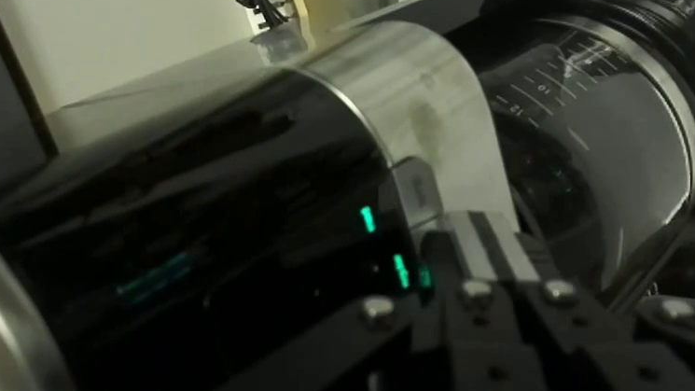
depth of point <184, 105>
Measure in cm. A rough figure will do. About 16 centimeters.
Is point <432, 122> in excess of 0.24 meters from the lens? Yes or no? no
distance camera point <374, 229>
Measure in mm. 159 millimeters from the camera.
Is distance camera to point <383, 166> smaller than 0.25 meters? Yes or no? yes
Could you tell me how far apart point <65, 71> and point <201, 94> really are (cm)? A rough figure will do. It comes to 37 centimeters.
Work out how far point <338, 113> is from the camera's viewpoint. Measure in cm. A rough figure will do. It's roughly 16 centimeters from the lens.
